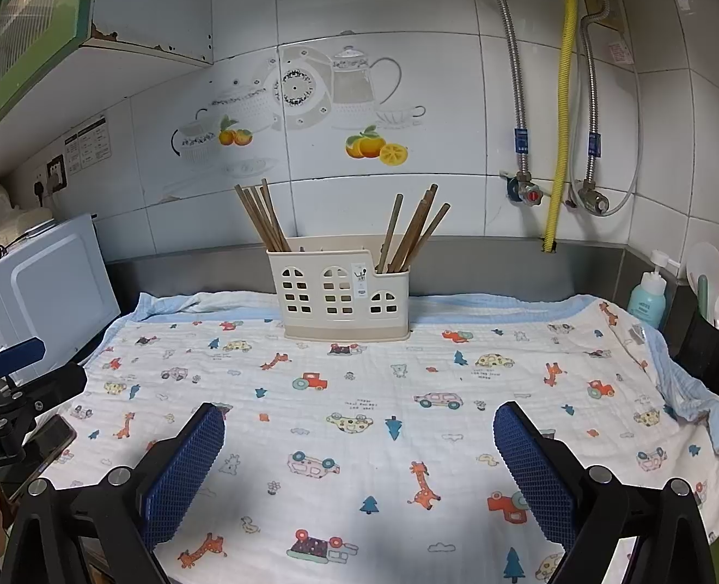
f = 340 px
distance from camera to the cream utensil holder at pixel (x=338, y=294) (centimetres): 46
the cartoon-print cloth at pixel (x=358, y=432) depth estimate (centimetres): 33
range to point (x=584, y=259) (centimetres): 52
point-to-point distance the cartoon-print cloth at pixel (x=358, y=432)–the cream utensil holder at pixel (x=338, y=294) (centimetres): 19
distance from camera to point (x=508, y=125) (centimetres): 47
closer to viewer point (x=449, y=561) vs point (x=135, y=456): point (x=449, y=561)
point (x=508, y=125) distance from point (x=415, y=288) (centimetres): 33
